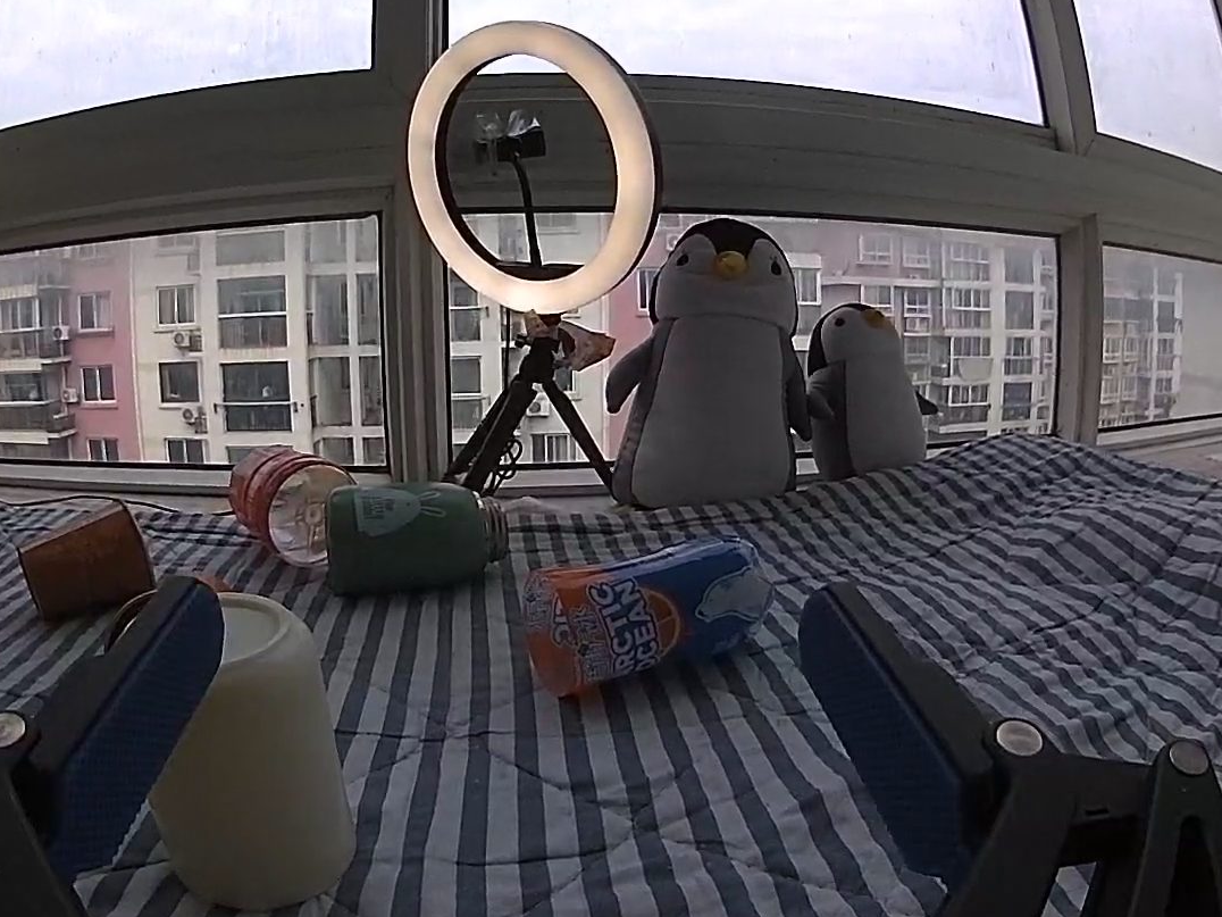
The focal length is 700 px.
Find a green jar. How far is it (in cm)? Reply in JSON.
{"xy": [425, 534], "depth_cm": 46.7}
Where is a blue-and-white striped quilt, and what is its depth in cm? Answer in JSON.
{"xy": [652, 873], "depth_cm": 19.9}
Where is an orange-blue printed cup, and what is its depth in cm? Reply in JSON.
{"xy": [602, 622], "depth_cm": 31.8}
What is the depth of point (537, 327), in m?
0.63
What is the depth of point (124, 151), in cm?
69.3
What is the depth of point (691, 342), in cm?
66.2
